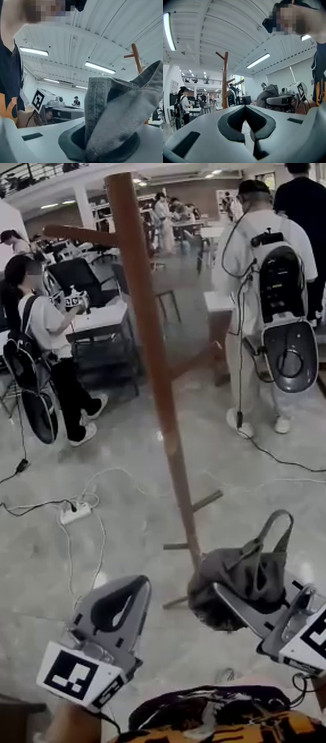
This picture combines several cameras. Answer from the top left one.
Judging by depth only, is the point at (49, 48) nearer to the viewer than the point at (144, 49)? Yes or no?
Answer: No
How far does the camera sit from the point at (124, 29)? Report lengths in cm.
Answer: About 100.2 cm
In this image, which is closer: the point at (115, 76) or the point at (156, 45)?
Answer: The point at (156, 45)
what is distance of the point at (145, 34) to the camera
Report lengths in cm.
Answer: About 83.9 cm
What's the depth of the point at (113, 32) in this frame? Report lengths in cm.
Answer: About 119.3 cm
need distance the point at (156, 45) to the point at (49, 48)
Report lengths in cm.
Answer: About 334.0 cm
